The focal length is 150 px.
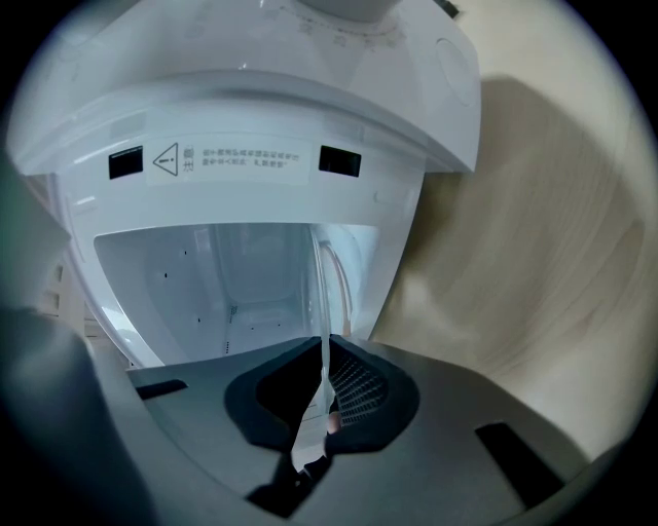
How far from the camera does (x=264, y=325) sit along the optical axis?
1.173 feet

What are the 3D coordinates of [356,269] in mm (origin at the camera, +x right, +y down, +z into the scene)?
(28, 8, 144)

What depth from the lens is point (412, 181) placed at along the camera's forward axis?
0.347 feet

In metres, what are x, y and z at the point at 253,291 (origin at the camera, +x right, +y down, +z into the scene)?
(-0.188, 0.078, 0.377)

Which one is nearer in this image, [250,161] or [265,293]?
[250,161]

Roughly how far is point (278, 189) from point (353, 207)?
5.1 centimetres

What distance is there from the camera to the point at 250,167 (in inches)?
2.97

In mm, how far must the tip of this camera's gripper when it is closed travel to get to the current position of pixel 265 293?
324

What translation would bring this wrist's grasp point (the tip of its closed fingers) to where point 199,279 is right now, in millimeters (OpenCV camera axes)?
(-242, -16, 150)

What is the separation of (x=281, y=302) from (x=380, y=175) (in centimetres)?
39.1

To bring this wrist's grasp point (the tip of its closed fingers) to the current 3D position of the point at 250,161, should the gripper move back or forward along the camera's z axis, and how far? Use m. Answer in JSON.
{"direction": "back", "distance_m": 0.033}

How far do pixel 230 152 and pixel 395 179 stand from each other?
110 millimetres

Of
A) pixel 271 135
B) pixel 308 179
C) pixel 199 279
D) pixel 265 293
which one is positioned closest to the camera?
pixel 271 135

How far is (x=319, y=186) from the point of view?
94 millimetres

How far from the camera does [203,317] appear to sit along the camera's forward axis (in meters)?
0.25

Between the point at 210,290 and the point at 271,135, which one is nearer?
the point at 271,135

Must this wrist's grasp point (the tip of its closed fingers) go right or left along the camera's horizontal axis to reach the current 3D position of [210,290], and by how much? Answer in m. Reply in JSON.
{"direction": "left", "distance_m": 0.248}

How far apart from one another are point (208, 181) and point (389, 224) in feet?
0.42

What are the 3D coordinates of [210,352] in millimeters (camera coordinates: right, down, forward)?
(-214, 170, 222)

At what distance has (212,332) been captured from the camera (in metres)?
0.26

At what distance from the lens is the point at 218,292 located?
1.048ft

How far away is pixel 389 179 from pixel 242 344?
0.38 metres

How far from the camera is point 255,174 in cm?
7.8

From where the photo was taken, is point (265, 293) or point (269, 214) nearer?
point (269, 214)

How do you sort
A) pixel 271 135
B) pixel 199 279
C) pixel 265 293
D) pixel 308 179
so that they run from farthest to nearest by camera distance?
pixel 265 293 > pixel 199 279 > pixel 308 179 > pixel 271 135

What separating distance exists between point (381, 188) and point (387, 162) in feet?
0.06

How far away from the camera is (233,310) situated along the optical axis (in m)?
0.35
